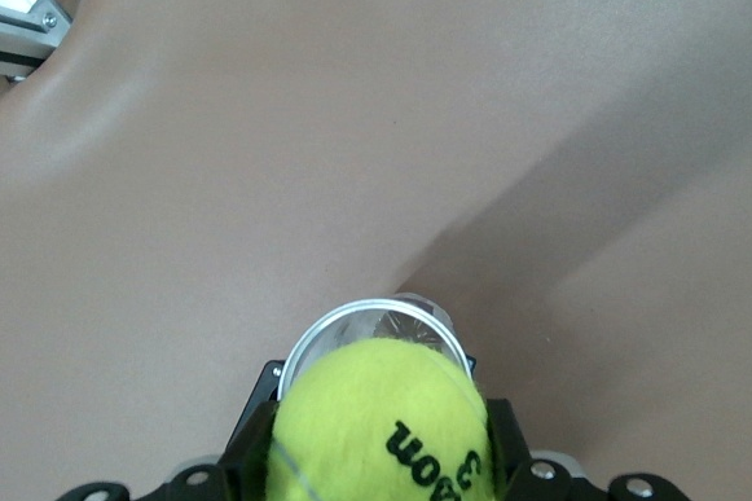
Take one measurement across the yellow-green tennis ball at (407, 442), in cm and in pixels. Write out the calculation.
Real size ≈ 5.6 cm
Edges: (273, 442), (488, 442)
Apparent size = 488 - 273 = 215 px
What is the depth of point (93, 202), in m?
0.420
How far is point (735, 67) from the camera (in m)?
0.333
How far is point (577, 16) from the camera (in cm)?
34.5
